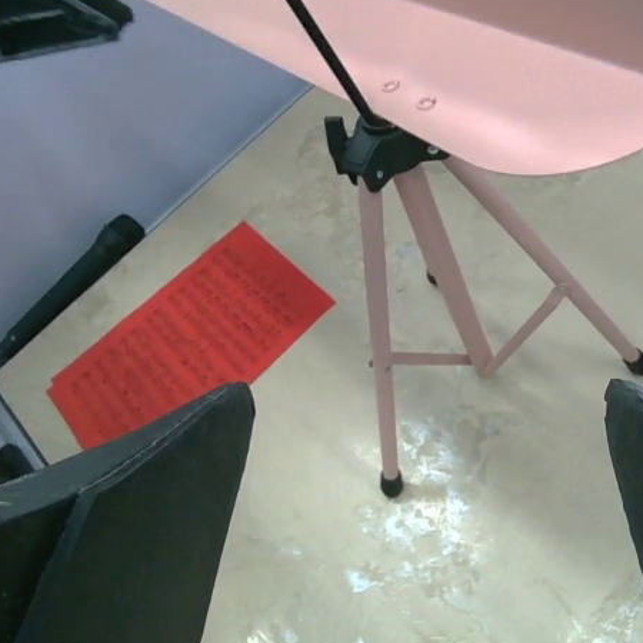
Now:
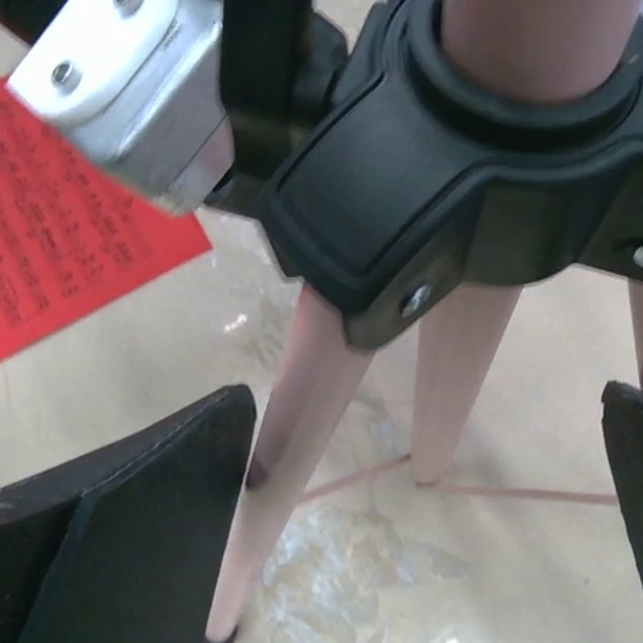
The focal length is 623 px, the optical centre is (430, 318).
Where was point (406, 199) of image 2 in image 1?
moved
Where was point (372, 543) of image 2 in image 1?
[467, 421]
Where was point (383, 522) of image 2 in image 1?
[470, 408]
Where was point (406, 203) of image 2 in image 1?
moved
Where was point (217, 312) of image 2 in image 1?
[348, 332]
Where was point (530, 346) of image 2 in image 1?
[532, 292]
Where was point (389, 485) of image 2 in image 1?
[468, 388]
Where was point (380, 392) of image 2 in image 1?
[450, 343]
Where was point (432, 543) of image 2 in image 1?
[501, 410]
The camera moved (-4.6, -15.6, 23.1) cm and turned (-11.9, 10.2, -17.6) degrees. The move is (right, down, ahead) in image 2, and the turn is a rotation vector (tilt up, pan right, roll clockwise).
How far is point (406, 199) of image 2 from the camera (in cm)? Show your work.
In image 1: it moved, so can't triangulate
Depth ≈ 9.1 cm
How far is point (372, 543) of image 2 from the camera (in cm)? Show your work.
In image 1: (467, 421)
Lens distortion: small
Corrected for the turn = (467, 421) rotated by (11.9, -10.2, 17.6) degrees = (344, 282)
Disparity in y = 282 − 543 = -261 px
Pixels from centre = 282 − 318 = -36 px
Depth = (focal length × move down − pixels from centre × move ahead) ÷ disparity = (623 × (-15.6) − (-36) × 23.1) ÷ (-261) = (-9718.8 − (-831.6)) ÷ (-261) = -8887.2 ÷ (-261) = 34.1 cm
